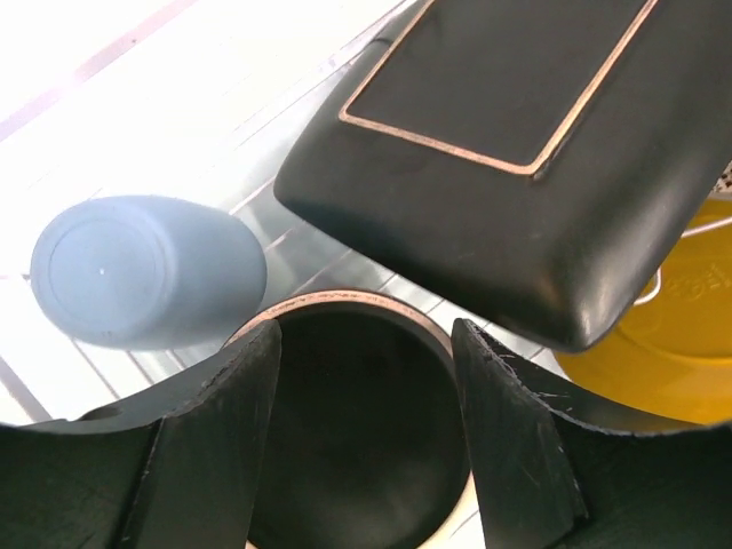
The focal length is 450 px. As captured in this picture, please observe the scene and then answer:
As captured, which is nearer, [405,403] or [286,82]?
[405,403]

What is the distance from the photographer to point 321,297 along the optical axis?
6.28 inches

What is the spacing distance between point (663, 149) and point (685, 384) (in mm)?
114

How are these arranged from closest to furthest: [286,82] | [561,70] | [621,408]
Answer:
1. [621,408]
2. [561,70]
3. [286,82]

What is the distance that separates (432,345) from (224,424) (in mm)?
82

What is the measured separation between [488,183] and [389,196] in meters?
0.044

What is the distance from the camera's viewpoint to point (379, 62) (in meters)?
0.230

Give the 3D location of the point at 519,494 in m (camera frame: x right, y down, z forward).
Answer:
(0.028, 0.041, 0.084)

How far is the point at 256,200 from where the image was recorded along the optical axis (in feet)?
0.932

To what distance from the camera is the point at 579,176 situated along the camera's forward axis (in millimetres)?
156

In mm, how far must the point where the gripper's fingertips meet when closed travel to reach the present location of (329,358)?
22

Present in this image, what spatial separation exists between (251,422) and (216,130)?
225mm

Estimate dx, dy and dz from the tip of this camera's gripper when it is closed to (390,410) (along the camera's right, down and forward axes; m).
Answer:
(0.009, 0.031, 0.015)

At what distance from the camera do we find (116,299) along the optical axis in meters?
0.159

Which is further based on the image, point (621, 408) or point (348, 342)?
point (348, 342)

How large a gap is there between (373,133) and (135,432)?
0.574 ft

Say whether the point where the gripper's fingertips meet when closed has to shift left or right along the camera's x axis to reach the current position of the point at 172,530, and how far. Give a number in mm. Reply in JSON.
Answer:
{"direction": "left", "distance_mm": 32}

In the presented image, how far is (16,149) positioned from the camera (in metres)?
0.278

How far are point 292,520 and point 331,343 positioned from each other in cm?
6.6

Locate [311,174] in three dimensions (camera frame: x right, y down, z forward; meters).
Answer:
(-0.030, -0.054, 0.232)

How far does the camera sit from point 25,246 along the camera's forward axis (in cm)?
27.6

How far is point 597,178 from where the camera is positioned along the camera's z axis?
6.09 inches

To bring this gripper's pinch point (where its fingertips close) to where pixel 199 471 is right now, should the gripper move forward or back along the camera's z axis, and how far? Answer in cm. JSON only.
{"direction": "back", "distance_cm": 6.6}

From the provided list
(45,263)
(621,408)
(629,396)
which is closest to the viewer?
(621,408)

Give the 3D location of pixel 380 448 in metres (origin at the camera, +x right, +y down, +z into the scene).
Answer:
(0.004, 0.063, 0.165)

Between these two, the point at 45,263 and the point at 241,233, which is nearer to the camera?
the point at 45,263

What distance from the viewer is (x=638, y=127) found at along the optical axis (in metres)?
0.158
